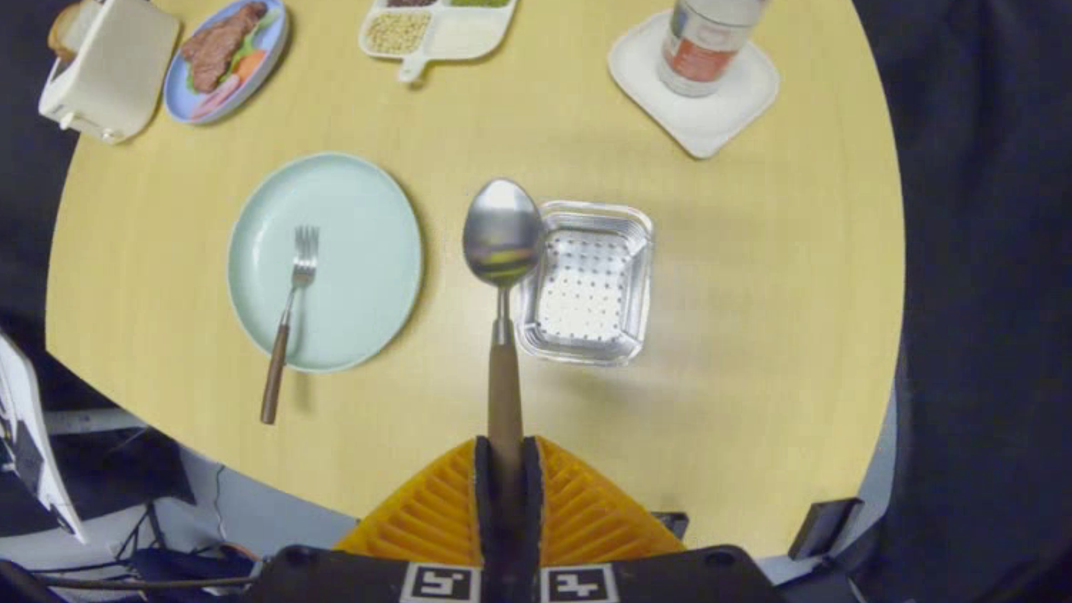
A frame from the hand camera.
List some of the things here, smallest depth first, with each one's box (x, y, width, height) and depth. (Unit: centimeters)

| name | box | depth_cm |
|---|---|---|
| white divided dish | [608, 11, 173, 148] | 36.0 |
| light green plate | [228, 153, 195, 220] | 37.1 |
| fork with brown handle | [260, 226, 58, 198] | 38.8 |
| steak | [180, 0, 87, 93] | 42.8 |

